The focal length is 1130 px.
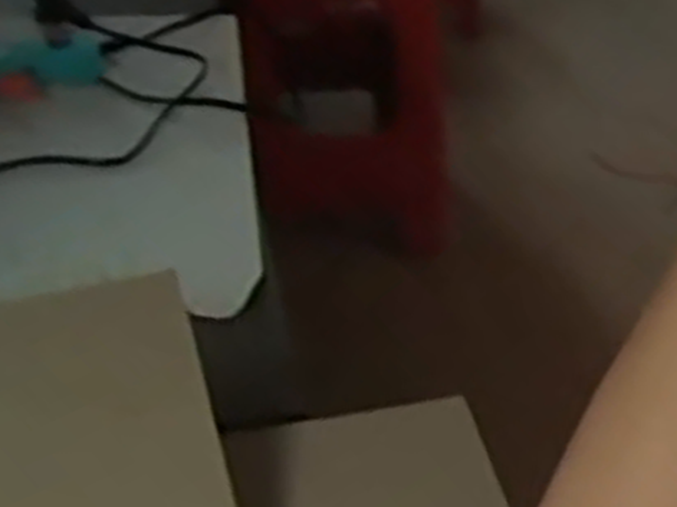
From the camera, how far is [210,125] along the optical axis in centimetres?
73.8

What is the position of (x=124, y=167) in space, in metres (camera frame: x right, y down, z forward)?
(-0.133, -0.054, 0.710)

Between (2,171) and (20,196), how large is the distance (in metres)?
0.018

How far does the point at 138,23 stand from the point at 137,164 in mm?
156

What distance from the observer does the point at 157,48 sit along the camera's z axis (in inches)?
31.45

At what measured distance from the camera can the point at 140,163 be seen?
712 mm

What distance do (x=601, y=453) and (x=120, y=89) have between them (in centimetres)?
55.2

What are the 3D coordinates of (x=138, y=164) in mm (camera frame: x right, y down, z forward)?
(-124, -56, 712)

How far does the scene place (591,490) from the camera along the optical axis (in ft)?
0.999

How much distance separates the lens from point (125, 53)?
0.798 m

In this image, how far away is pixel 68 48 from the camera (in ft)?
2.581

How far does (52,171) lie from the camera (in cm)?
70.5

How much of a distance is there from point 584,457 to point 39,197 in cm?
47.9

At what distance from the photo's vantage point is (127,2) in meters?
1.848

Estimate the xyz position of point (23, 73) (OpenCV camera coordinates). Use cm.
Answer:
(-21.0, -12.0, 76.7)

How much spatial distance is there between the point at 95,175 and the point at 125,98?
3.47 inches

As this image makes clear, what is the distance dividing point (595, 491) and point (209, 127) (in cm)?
48.2

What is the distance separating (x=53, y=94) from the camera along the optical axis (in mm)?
776
